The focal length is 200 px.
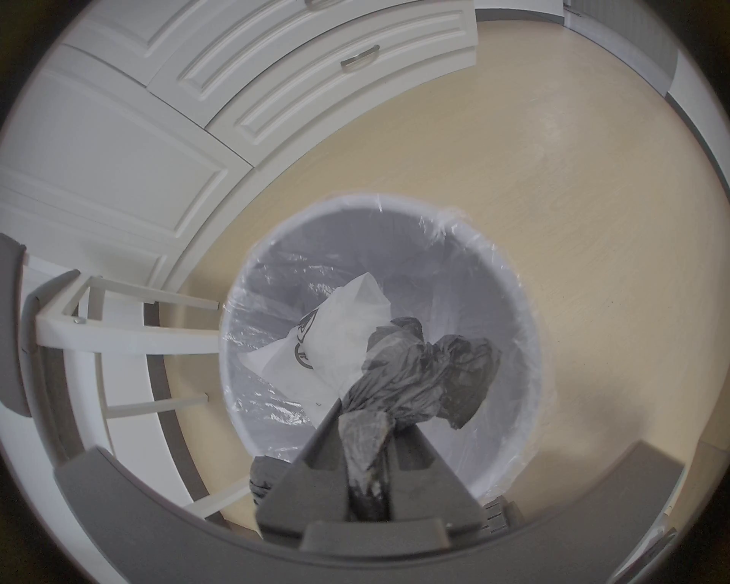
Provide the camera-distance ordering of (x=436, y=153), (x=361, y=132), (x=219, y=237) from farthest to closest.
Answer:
1. (x=219, y=237)
2. (x=361, y=132)
3. (x=436, y=153)

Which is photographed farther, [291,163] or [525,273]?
[291,163]

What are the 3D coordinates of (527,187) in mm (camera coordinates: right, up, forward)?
(313, 202, 285)

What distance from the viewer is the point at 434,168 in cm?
36.0

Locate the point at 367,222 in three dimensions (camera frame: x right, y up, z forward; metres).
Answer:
(0.001, 0.046, 0.127)

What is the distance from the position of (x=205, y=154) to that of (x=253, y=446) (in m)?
0.611

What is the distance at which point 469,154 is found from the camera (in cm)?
33.6

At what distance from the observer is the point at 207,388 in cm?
51.3

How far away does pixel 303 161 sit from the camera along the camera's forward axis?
0.509 metres

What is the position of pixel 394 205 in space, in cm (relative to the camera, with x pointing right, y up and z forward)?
(1.7, 5.1, 11.1)

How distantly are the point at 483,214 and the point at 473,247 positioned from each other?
0.971 ft

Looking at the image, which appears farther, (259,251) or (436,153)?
(436,153)

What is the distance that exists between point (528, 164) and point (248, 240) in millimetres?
741

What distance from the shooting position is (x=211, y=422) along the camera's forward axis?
1.613 ft

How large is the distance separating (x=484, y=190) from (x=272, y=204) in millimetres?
546

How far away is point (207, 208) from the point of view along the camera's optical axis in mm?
482

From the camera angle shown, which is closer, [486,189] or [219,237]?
[486,189]

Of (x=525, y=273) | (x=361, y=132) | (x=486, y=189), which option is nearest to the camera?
(x=525, y=273)

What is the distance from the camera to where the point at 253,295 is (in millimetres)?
156

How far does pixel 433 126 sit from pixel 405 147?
0.099 m

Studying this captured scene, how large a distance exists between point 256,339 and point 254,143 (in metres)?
0.530

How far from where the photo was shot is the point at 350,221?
0.425 feet

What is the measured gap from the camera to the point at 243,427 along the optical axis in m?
0.131
